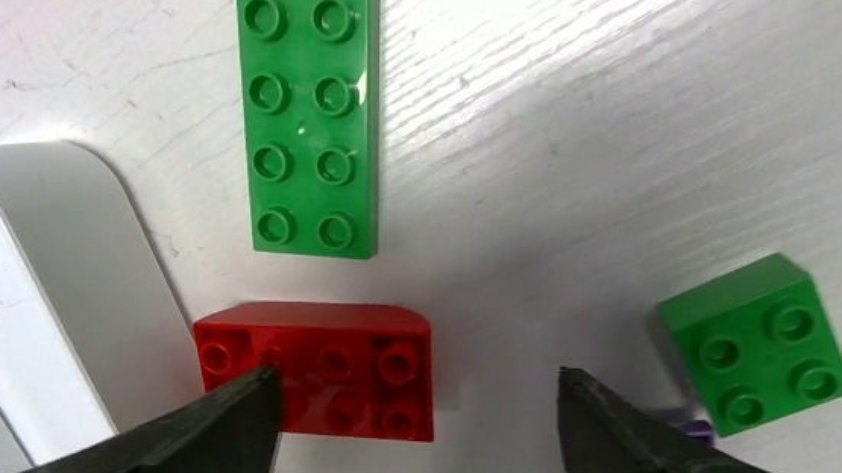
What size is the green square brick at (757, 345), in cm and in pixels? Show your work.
True size ≈ 3.5 cm
Opposite edges: (727, 275), (787, 414)
Apparent size = √((787 − 727)² + (414 − 275)²) = 151 px
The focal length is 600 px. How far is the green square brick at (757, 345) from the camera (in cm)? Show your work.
Distance = focal length × true size / apparent size = 600 × 3.5 / 151 = 13.9 cm
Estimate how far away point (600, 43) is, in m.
0.134
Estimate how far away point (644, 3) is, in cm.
13.0
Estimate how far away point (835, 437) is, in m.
0.157
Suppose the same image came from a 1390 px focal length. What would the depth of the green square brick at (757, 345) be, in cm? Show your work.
Distance = focal length × true size / apparent size = 1390 × 3.5 / 151 = 32.2 cm
